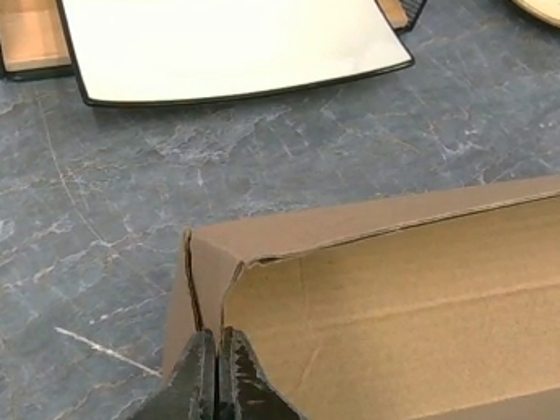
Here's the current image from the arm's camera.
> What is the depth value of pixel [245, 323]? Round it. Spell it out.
Seventeen centimetres.
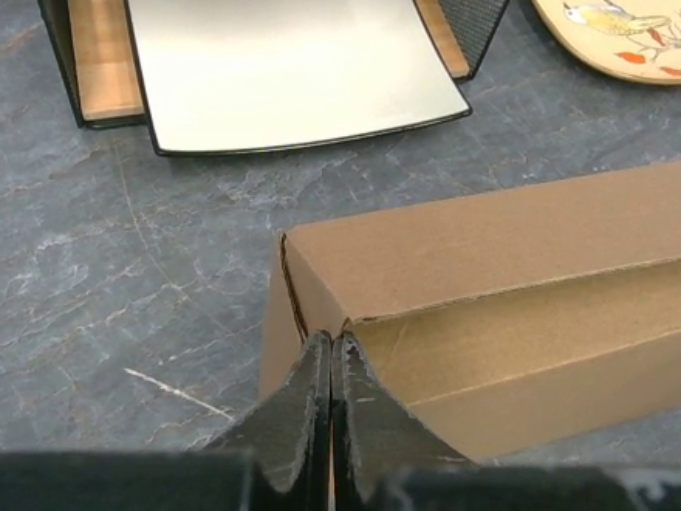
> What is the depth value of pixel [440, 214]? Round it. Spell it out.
Nineteen centimetres.
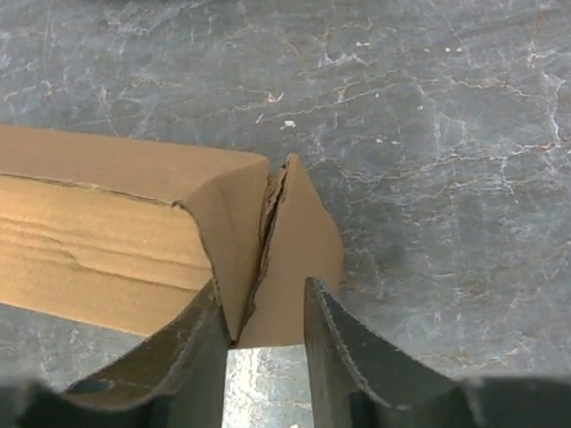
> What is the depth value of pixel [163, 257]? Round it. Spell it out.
Sixteen centimetres.
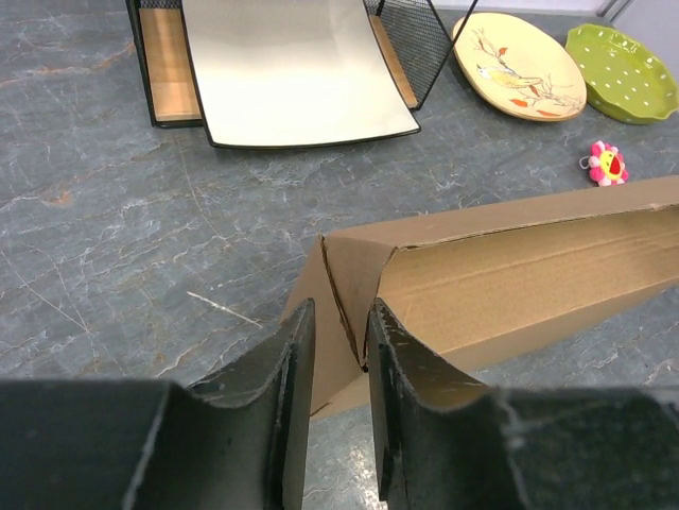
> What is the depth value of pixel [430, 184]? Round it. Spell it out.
Forty-five centimetres.
